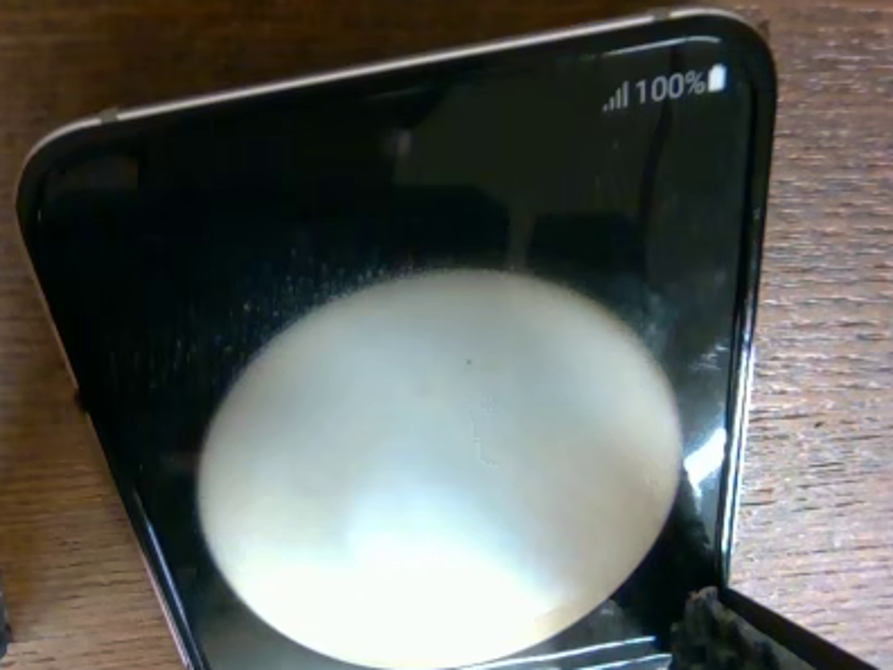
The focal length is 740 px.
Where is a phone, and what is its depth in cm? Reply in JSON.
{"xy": [551, 156], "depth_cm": 7.2}
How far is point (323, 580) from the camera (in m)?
0.091
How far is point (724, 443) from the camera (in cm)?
8.9
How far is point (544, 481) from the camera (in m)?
0.088
